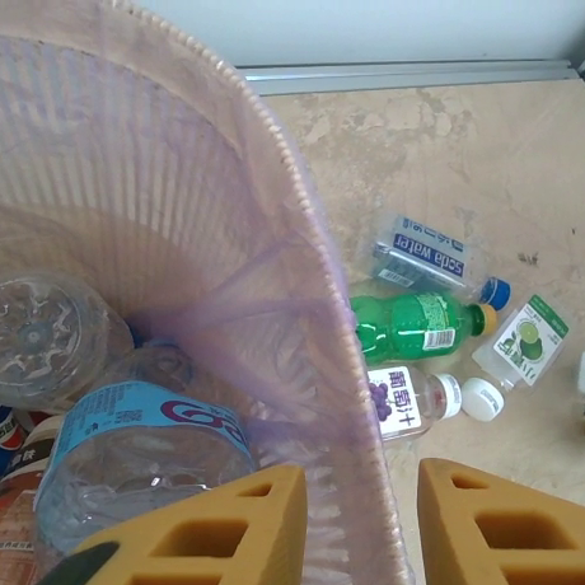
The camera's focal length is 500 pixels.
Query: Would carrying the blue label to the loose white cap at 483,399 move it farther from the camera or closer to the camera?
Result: Farther.
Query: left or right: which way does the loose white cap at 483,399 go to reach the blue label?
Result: Left.
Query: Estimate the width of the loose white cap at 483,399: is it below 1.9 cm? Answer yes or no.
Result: No.
